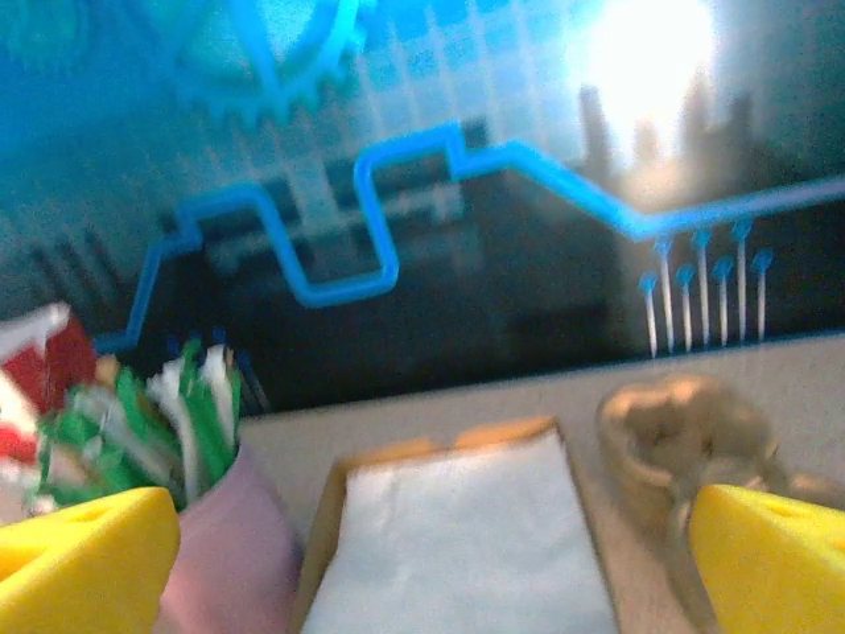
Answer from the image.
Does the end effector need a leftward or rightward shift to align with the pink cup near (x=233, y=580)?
left
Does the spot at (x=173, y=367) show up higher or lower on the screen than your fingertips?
higher
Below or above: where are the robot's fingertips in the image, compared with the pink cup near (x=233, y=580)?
above
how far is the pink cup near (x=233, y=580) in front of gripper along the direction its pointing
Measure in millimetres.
170
